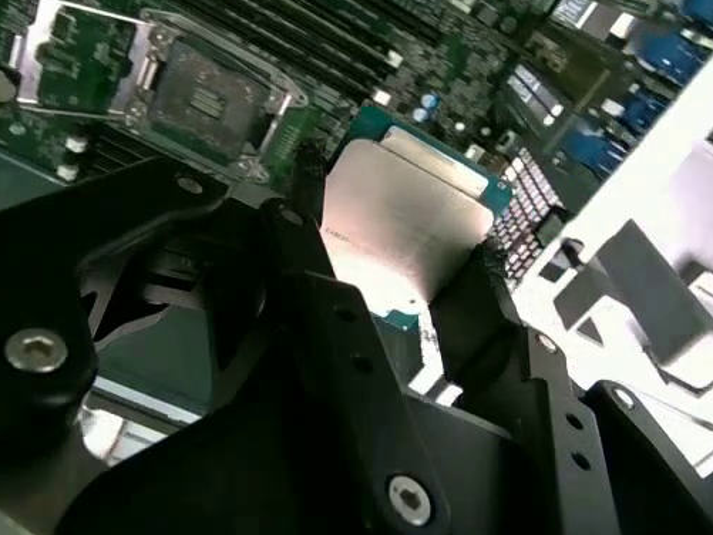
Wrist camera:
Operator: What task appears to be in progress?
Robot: Handling a computer processor
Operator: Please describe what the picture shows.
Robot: A black gripper holds a square processor with a silver-coloured lid above a green circuit board, with a bright white area to the right.
Operator: Pick the farther one: pixel (357,0) or the cpu at (402,224).
Robot: pixel (357,0)
Operator: quick q: pixel (510,67) farther from cam than pixel (197,177)? True or false?
Robot: true
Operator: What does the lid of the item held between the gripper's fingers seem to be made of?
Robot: Silver-coloured metal
